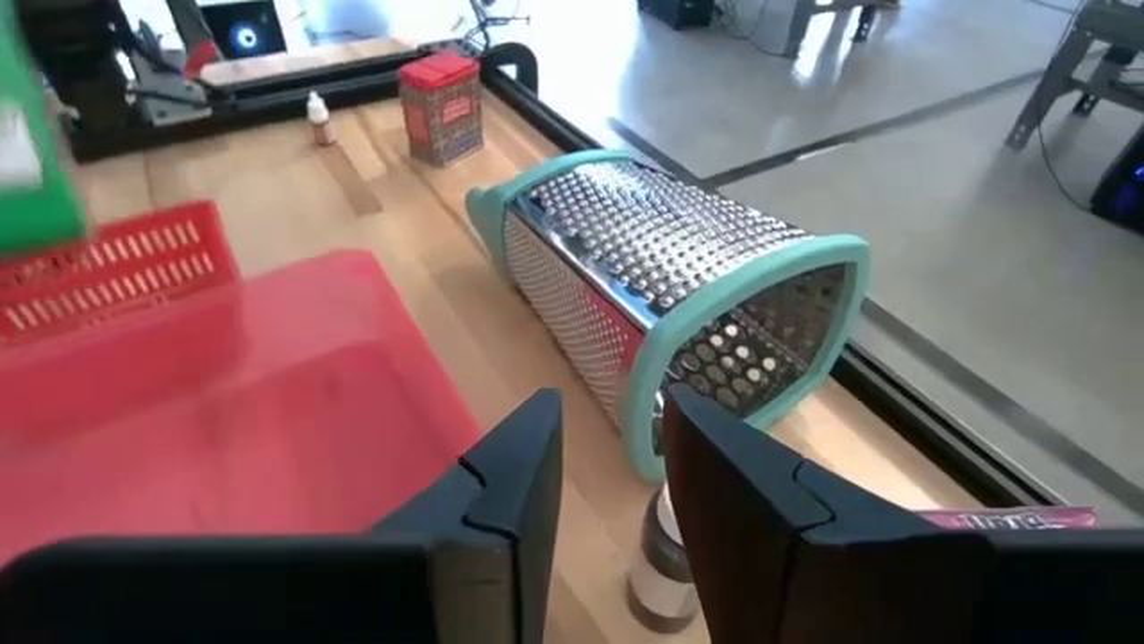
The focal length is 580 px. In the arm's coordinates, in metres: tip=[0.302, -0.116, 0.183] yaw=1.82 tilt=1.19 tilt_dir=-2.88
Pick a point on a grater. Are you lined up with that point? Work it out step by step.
Grater: at (685, 292)
Where the gripper would land if lowered vertically: below the picture
Error right in the picture ≈ 0.039 m
Error up in the picture ≈ 0.128 m
Picture right, in the arm's axes = (cos(yaw), sin(yaw)) = (cos(1.82), sin(1.82)) = (-0.247, 0.969)
Picture up, in the arm's axes = (-sin(yaw), cos(yaw)) = (-0.969, -0.247)
Move = error right × picture right + error up × picture up = 0.039 × (-0.247, 0.969) + 0.128 × (-0.969, -0.247) = (-0.134, 0.006) m
Goal = tip + move = (0.302, -0.116) + (-0.134, 0.006) = (0.168, -0.110) m
Distance to move = √((-0.134)² + 0.006²) = 0.134 m
Lined up (within 0.02 m)? 0.134 ≥ 0.02, so no
